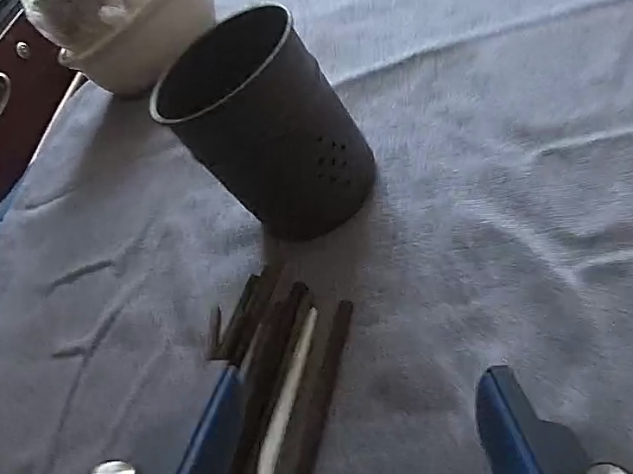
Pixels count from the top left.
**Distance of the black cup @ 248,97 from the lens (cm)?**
21.3

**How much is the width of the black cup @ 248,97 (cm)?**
7.1

